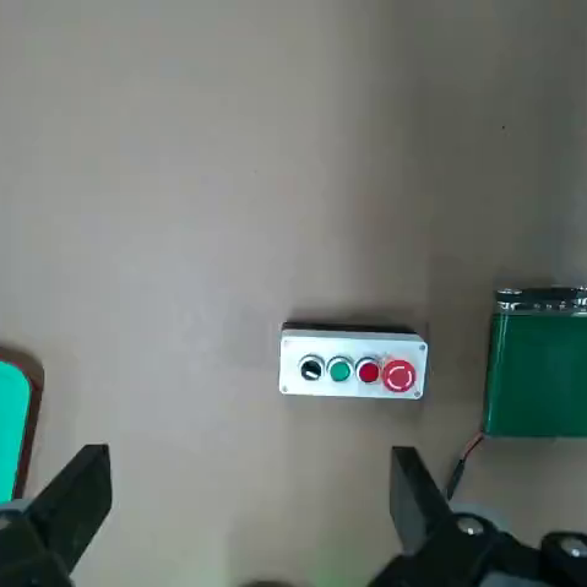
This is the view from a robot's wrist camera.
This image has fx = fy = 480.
**Question:** If the camera pans left, will the small red button seen at [397, 373] drift toward the middle of the frame?
**Answer:** no

**Question:** Is the small red button seen at [397, 373]'s pixel x-coordinate greater than half the image width?
**Answer:** yes

